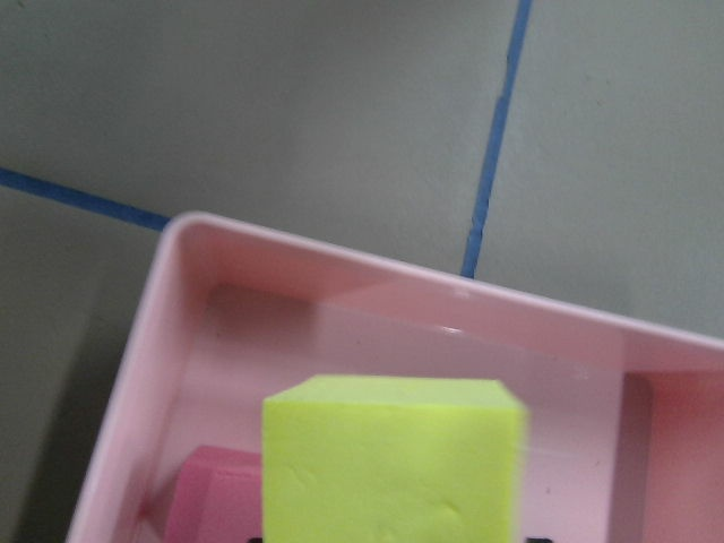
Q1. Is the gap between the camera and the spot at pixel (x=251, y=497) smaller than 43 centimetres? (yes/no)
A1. yes

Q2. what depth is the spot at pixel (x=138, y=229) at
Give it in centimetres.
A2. Approximately 31.6 centimetres.

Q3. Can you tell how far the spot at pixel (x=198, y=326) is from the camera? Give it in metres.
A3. It's 0.309 metres away.

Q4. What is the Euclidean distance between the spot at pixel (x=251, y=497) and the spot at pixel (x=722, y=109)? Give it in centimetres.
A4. About 45.2 centimetres, straight-line.

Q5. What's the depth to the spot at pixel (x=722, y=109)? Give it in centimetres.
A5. It's 42.2 centimetres away.

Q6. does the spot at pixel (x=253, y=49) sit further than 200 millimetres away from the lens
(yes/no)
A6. yes

